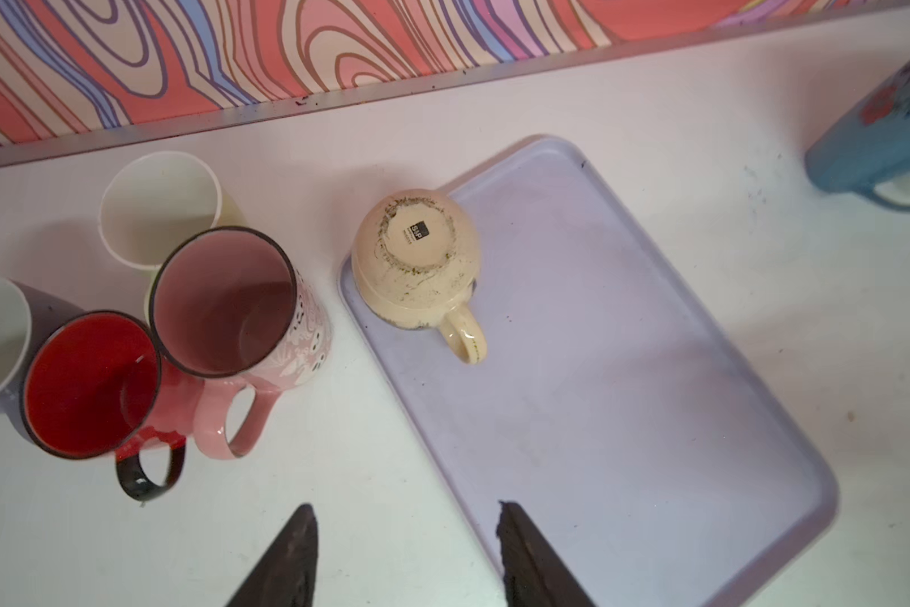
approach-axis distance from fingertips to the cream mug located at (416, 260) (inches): 7
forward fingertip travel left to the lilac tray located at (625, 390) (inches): 8
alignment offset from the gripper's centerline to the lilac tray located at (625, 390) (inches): 7 right, 5 down
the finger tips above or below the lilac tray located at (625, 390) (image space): below
